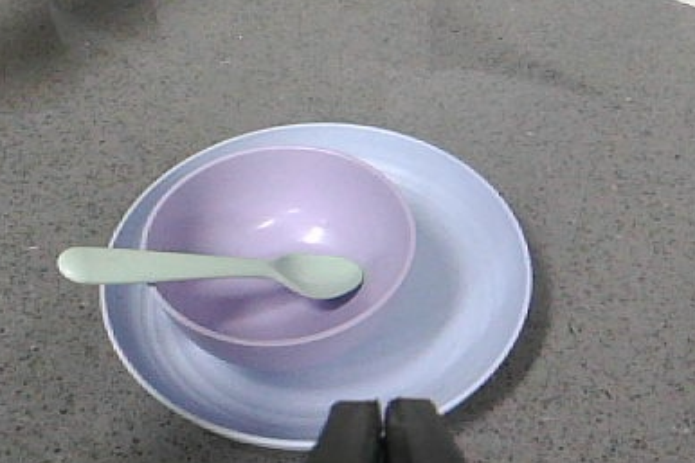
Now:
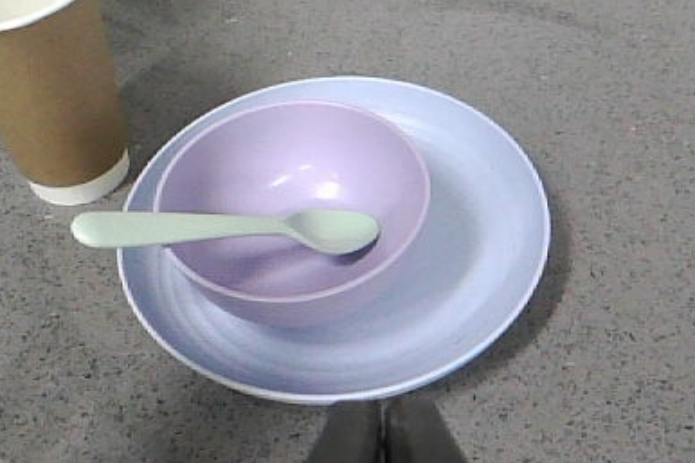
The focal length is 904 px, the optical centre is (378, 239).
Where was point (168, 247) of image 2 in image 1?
[152, 285]
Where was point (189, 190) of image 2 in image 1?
[176, 229]
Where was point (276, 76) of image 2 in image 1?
[267, 119]
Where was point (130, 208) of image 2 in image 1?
[116, 244]
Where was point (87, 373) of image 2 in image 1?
[63, 409]
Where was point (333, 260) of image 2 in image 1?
[317, 305]
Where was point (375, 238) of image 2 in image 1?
[359, 285]
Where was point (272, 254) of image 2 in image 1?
[256, 297]
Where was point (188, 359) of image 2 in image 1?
[165, 398]
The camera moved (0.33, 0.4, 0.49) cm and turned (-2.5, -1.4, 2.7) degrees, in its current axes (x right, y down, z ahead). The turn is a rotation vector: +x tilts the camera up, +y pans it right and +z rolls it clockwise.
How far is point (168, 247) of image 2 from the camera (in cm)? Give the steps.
In image 1: (152, 285)
Lens distortion: small
With the camera's turn undone = (152, 285) rotated by (2.5, 1.4, -2.7) degrees = (177, 255)
Disparity in x = 177 - 168 = 9 px, too small to triangulate
Depth by eye ≈ 40.4 cm
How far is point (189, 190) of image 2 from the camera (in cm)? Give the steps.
In image 1: (176, 229)
Lens distortion: small
With the camera's turn undone = (176, 229) rotated by (2.5, 1.4, -2.7) degrees = (198, 199)
Disparity in x = 198 - 189 = 9 px, too small to triangulate
Depth by eye ≈ 44.9 cm
